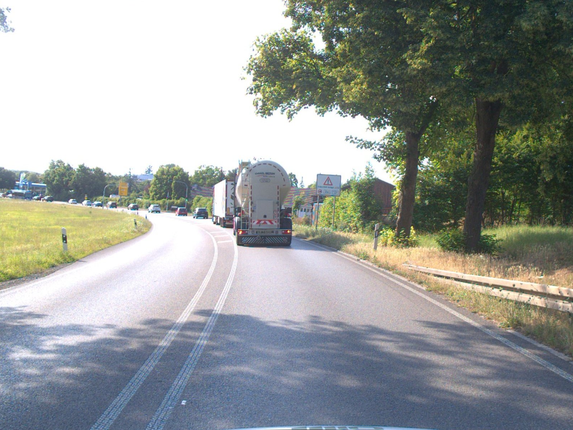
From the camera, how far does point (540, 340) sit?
23.4 ft

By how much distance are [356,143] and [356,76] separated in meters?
4.71

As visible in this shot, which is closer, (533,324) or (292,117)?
(533,324)

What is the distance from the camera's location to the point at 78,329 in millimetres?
7636

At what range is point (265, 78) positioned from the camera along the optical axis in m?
18.1

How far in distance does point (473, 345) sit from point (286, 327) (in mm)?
2409

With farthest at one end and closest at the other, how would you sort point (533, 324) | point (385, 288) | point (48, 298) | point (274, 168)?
point (274, 168)
point (385, 288)
point (48, 298)
point (533, 324)

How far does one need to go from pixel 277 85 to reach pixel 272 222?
8425 mm

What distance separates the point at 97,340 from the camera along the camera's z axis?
22.8 feet

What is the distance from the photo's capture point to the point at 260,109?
64.7 ft

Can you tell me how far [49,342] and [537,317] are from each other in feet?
20.6

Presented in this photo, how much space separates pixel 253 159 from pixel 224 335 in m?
19.3

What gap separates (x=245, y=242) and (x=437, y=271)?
13.6m

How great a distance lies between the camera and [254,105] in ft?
65.7

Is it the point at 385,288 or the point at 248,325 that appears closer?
the point at 248,325

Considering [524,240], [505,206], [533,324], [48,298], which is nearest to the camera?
[533,324]

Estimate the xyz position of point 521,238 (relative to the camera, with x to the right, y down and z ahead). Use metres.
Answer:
(7.73, 0.74, 18.73)

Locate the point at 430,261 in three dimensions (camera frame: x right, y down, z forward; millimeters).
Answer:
(3732, 1153, 14872)

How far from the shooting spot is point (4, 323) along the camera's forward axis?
816cm

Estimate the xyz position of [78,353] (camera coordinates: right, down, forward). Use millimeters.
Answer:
(-2256, 1436, 6389)

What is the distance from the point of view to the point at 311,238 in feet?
105

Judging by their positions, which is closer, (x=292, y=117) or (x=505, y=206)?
(x=292, y=117)

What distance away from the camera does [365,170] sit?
34.9 meters
